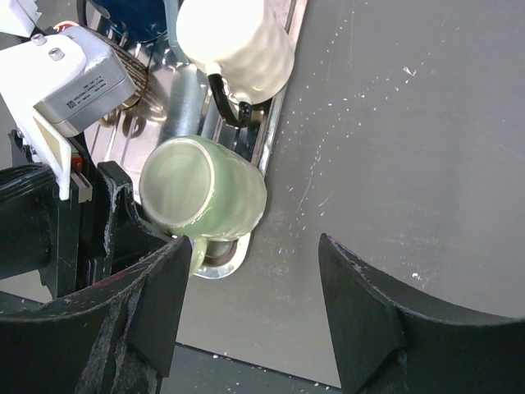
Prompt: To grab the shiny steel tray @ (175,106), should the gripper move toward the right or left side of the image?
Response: left

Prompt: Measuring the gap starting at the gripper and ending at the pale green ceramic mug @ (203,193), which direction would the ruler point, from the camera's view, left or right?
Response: left

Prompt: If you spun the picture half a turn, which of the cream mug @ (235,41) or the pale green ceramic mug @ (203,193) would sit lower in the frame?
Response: the cream mug

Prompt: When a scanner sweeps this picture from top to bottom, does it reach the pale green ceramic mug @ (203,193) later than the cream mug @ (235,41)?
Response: yes

